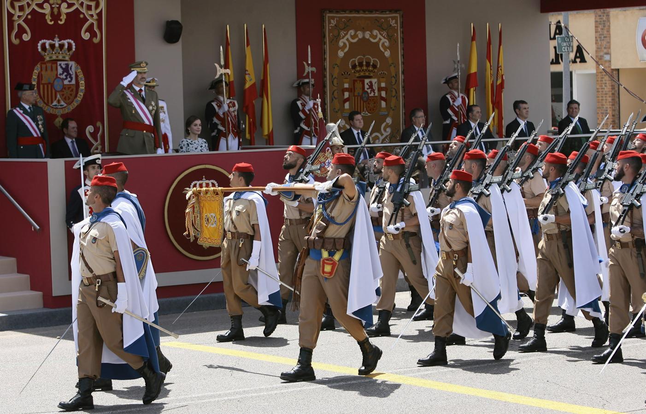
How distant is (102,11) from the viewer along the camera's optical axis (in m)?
14.8

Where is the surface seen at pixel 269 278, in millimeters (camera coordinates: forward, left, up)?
(11086, 571, -764)

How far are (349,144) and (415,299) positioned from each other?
4.30m

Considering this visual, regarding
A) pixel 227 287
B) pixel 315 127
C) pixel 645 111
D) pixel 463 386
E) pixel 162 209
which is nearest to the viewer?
pixel 463 386

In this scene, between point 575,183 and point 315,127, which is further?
point 315,127

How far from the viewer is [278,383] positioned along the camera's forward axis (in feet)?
28.5

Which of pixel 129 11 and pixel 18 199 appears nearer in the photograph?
pixel 18 199

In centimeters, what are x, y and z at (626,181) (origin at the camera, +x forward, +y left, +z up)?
(950, -279, 23)

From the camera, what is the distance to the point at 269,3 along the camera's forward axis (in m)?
18.0

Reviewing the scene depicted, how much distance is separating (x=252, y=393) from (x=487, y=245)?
2.53 meters

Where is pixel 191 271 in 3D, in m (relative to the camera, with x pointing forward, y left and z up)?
(13.33, 1.69, -0.83)

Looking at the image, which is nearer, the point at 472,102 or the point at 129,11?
the point at 129,11

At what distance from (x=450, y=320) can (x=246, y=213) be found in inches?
109

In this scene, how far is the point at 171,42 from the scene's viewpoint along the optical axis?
50.2 ft

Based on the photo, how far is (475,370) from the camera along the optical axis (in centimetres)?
900

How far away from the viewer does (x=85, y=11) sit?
48.3 feet

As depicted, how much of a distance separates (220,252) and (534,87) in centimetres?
1006

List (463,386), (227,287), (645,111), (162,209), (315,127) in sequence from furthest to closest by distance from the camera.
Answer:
(645,111), (315,127), (162,209), (227,287), (463,386)

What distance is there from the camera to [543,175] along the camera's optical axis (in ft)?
34.1

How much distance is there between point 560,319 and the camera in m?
11.1

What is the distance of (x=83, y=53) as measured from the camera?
14734mm

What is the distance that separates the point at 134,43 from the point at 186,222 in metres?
5.29

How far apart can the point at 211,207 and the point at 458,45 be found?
31.1ft
